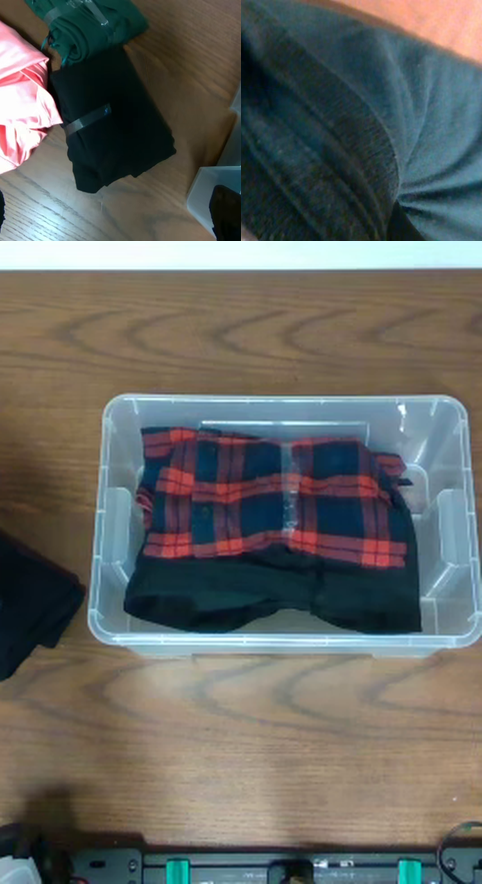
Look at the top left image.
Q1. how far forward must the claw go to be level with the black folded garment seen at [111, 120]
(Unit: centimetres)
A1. 18.3 centimetres

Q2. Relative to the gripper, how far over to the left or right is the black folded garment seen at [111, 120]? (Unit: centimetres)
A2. 1.1 centimetres right

